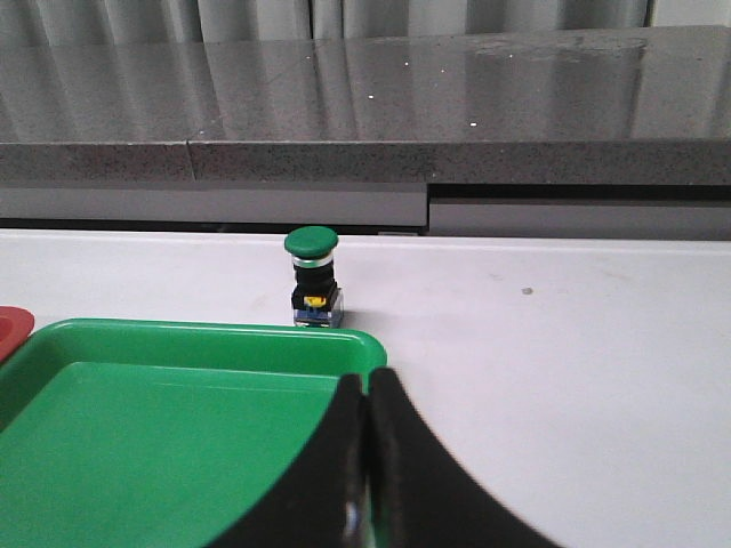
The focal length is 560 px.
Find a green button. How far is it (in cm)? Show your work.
Location: (308, 242)
Edge pixels: (284, 242), (337, 242)
Size in pixels = 337 - 284 = 53 px
True size ≈ 3.6 cm
Depth = focal length × true size / size in pixels = 560 × 3.6 / 53 = 38.0 cm
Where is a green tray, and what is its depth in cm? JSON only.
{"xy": [145, 430], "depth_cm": 34.5}
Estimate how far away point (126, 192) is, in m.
0.579
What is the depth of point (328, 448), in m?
0.083
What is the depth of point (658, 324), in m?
0.411
